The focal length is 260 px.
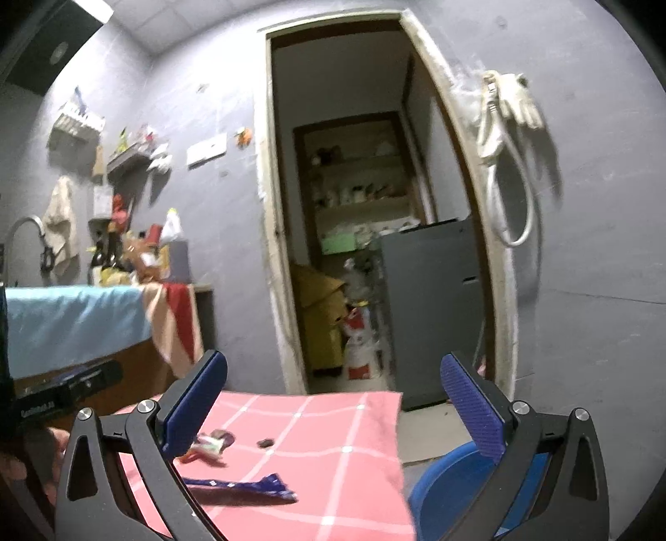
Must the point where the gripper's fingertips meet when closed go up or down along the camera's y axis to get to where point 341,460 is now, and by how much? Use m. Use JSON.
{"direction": "down", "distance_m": 0.160}

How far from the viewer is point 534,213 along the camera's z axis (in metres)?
0.59

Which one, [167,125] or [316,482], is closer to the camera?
[316,482]

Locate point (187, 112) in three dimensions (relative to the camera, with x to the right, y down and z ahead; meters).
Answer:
(-0.625, -0.723, 0.815)

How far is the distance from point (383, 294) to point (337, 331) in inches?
23.50

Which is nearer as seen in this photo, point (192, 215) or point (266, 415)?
point (266, 415)

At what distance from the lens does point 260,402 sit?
42.3 cm

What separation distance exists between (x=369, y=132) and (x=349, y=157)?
0.31m

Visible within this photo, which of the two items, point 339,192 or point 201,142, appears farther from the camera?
point 339,192

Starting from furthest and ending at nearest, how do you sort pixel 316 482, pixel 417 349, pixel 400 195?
pixel 400 195, pixel 417 349, pixel 316 482

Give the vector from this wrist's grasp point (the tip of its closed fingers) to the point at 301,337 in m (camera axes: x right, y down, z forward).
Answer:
(-0.099, 0.164, 0.716)

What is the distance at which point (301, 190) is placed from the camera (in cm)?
200.5

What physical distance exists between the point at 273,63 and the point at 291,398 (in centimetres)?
133.7

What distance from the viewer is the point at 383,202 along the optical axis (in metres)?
1.99

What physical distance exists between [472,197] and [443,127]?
0.72m

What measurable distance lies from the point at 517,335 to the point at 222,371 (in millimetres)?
880

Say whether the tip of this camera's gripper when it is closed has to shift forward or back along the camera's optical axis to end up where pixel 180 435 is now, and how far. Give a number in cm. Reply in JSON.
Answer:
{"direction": "back", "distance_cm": 6.8}

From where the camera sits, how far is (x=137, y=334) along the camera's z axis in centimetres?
43.5

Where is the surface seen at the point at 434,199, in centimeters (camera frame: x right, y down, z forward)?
(77.0, -57.9, 172.8)

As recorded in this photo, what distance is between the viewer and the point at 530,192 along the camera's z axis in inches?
21.36

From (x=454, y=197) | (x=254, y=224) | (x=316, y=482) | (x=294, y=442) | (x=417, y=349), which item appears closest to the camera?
(x=316, y=482)

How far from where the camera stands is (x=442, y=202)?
1.57 meters

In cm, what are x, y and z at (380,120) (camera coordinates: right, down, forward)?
(44.8, -140.0, 194.3)

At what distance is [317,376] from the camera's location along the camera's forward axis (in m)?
1.74

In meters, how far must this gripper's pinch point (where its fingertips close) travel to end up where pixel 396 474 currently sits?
0.19

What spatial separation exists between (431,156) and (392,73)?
0.71 meters

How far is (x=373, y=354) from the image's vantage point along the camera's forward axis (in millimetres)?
1623
